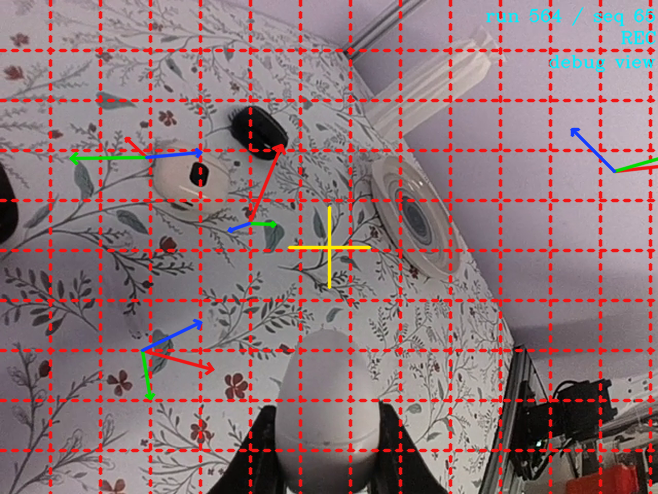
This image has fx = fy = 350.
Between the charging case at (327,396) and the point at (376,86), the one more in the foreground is the charging case at (327,396).
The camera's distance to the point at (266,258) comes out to 254 mm.
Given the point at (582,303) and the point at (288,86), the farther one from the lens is the point at (582,303).
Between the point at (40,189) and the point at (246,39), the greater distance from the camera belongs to the point at (246,39).
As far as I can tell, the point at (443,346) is 385 mm from the camera.
